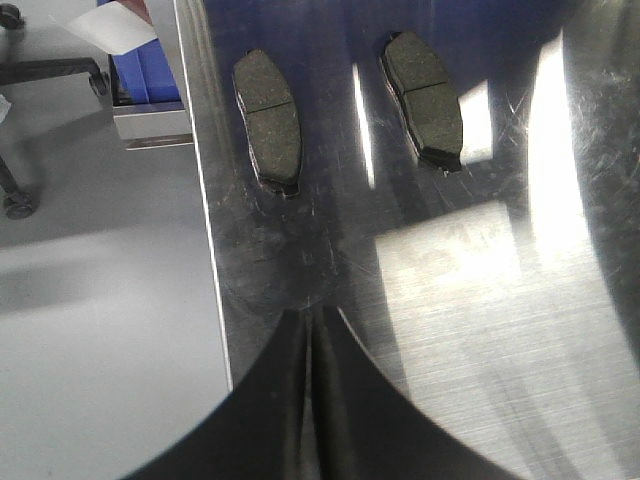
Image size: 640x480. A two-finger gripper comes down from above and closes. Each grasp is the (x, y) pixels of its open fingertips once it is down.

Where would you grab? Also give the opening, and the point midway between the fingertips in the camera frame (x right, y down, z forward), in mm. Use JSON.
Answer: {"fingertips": [[382, 103], [464, 88]], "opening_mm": 57, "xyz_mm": [78, -84, 336]}

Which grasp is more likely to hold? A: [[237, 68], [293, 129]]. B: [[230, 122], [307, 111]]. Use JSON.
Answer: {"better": "B", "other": "finger_hits_object"}

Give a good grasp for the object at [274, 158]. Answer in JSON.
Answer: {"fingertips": [[228, 129], [312, 113]]}

